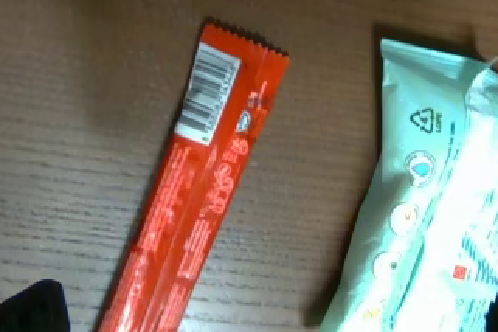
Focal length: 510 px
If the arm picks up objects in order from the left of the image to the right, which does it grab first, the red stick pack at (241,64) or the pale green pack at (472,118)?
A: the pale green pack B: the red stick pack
B
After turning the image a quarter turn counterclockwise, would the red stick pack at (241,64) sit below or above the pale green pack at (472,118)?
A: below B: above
A
